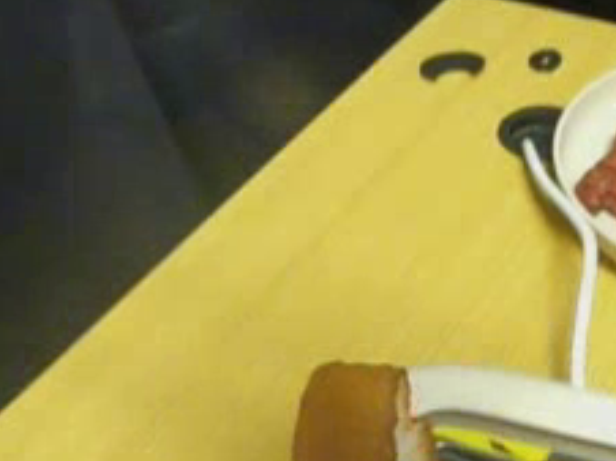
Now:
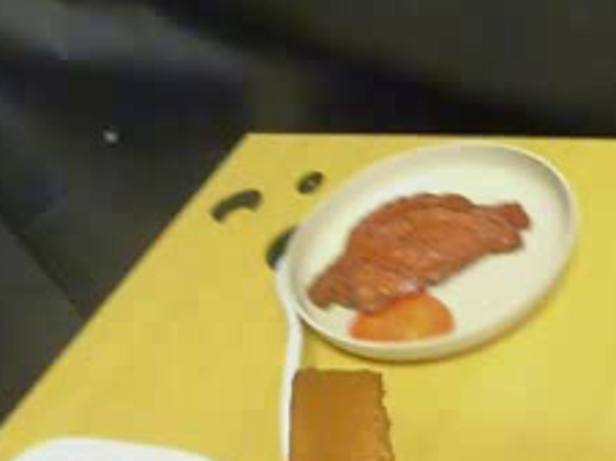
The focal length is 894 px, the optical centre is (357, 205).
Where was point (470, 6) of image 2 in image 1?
out of view
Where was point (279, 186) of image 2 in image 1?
[506, 57]
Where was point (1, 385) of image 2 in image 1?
[62, 229]
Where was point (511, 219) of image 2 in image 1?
out of view
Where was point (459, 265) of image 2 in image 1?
out of view
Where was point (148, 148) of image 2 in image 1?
out of view
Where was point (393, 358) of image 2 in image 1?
out of view
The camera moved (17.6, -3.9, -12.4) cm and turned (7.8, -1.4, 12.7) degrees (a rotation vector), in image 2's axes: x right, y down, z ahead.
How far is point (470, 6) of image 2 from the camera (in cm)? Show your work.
Match in image 1: out of view, so can't triangulate
Estimated depth ≈ 69.2 cm
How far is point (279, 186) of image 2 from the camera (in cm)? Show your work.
Match in image 1: (506, 57)
Lens distortion: too large to triangulate
Estimated depth ≈ 81.2 cm
